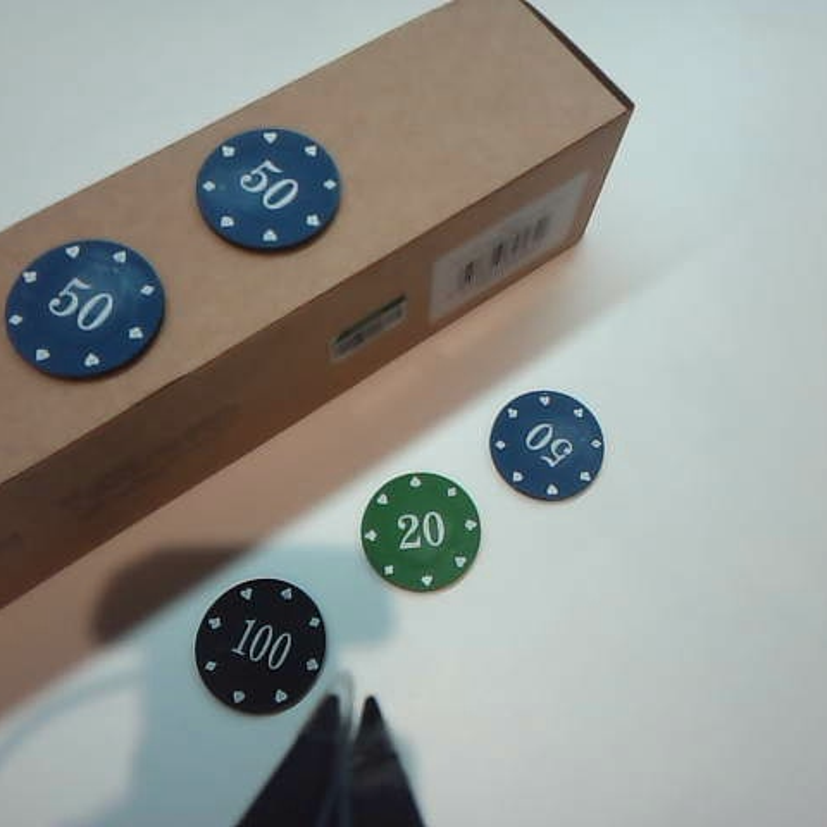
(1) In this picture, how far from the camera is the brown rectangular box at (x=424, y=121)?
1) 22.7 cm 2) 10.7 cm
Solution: 1
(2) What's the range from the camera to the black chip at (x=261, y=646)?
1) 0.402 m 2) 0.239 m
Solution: 2
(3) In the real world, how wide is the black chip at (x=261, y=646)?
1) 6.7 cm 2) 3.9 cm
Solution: 2
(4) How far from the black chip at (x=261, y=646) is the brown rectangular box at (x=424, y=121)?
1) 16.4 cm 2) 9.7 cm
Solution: 1
